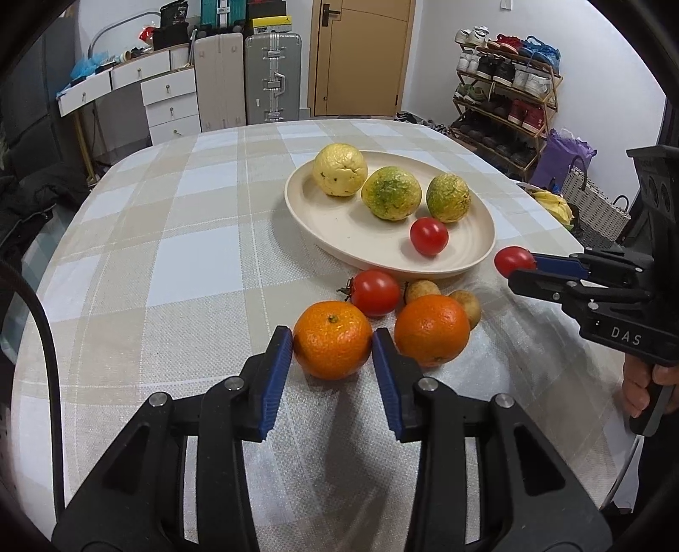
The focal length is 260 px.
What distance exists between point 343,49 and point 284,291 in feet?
7.63

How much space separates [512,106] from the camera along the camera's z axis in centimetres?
100.4

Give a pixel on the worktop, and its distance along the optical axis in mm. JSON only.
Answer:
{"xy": [169, 263], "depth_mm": 183}

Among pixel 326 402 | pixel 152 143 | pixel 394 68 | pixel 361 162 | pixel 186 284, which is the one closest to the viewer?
pixel 326 402

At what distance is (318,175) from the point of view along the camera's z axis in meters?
0.23

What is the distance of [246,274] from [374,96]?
2496mm

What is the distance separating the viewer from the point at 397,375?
0.278 feet

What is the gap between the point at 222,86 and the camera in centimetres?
118.9

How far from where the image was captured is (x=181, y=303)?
15.8 cm

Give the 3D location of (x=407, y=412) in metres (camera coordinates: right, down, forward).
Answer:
(0.023, 0.045, 0.069)

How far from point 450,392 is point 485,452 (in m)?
0.03

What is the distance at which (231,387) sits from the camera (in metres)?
0.07

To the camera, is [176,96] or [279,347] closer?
[279,347]

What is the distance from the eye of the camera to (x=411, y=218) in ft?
0.78

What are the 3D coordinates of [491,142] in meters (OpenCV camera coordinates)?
(0.962, -0.753, 1.238)

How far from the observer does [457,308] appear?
0.12m

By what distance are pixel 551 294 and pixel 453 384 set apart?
0.09 meters

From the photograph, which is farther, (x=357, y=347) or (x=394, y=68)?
(x=394, y=68)
